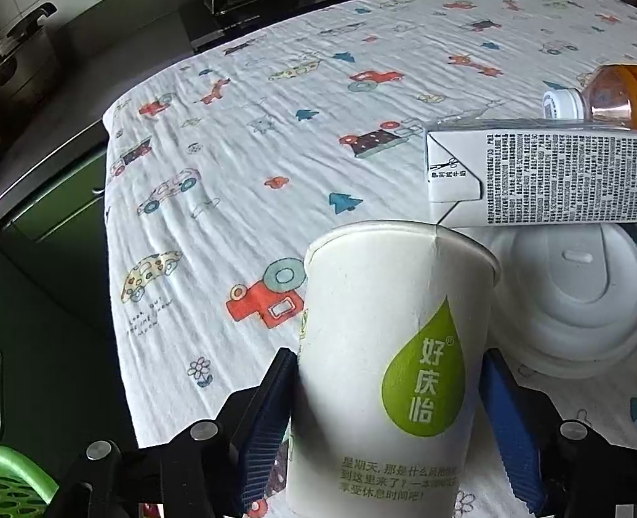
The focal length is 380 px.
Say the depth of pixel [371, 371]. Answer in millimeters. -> 89 millimeters
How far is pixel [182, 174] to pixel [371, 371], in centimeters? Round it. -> 23 centimeters
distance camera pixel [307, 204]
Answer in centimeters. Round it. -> 22 centimeters
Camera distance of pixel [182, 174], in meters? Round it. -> 0.27 meters
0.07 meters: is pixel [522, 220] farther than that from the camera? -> Yes
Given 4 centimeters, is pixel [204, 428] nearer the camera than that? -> No
